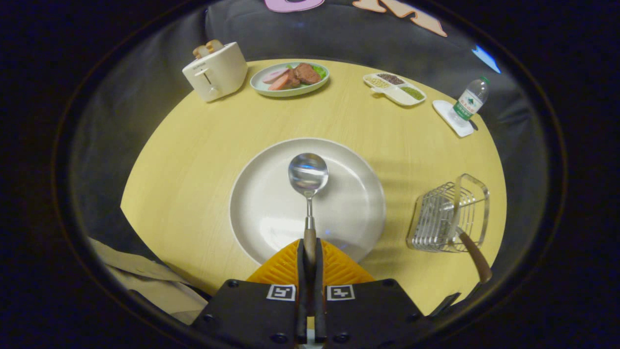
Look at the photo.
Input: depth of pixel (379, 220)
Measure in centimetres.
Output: 19.3 centimetres
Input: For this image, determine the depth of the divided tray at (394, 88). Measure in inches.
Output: 13.4 inches
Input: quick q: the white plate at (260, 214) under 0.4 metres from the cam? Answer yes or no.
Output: Yes
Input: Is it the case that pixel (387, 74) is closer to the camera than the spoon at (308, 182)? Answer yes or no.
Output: No
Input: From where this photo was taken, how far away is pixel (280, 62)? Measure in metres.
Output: 0.467 metres
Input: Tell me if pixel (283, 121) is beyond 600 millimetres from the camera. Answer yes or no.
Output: No
